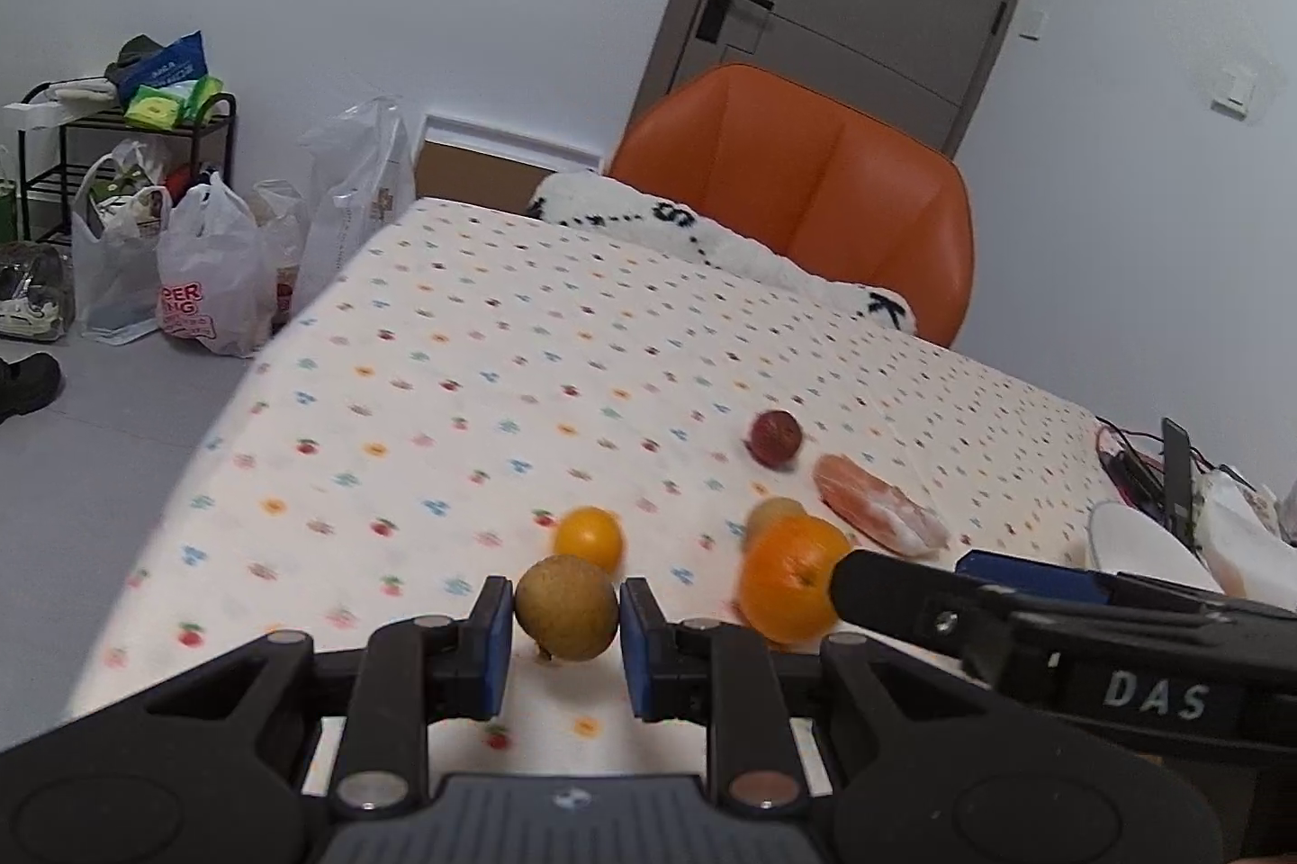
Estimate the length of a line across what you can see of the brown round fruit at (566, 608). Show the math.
Real span ≈ 2.4 cm
Opposite edges: (566, 555), (566, 660)
Span in pixels = 660 - 555 = 105 px
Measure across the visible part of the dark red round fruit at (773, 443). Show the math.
Real span ≈ 2.7 cm
Opposite edges: (765, 466), (785, 411)
Span in pixels = sqrt((785 - 765)^2 + (466 - 411)^2) = 59 px
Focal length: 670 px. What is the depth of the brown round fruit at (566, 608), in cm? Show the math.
Distance from the camera = focal length * real span / span in pixels = 670 * 2.4 / 105 = 15.3 cm
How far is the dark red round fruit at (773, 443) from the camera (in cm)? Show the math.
Distance from the camera = focal length * real span / span in pixels = 670 * 2.7 / 59 = 30.7 cm
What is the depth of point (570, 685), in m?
0.186
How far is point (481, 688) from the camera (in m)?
0.101
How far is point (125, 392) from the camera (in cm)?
120.9
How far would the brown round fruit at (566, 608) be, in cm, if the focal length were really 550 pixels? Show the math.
Distance from the camera = focal length * real span / span in pixels = 550 * 2.4 / 105 = 12.6 cm
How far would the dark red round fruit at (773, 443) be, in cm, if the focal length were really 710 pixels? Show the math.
Distance from the camera = focal length * real span / span in pixels = 710 * 2.7 / 59 = 32.5 cm
